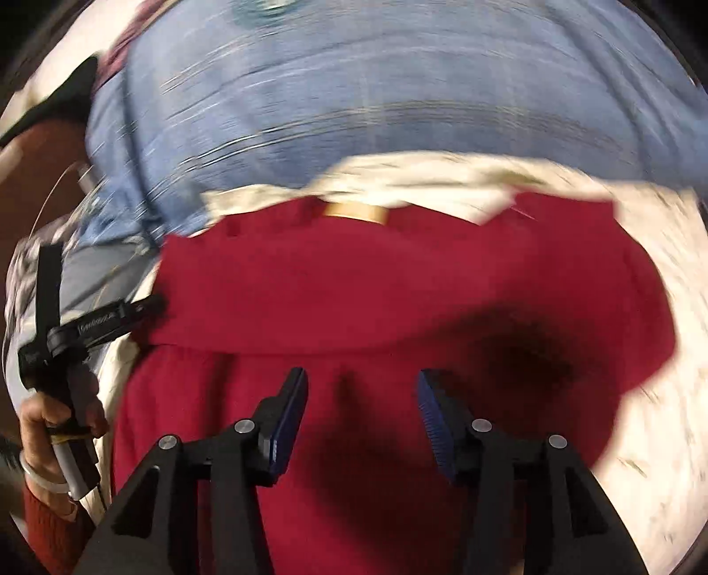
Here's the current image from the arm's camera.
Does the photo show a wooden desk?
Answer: No.
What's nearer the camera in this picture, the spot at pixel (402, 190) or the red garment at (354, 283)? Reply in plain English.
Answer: The red garment at (354, 283), by the look of it.
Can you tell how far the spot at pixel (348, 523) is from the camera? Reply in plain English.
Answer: Close to 96 mm.
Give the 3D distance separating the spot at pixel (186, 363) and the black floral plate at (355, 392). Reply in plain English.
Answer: I can't spot any black floral plate.
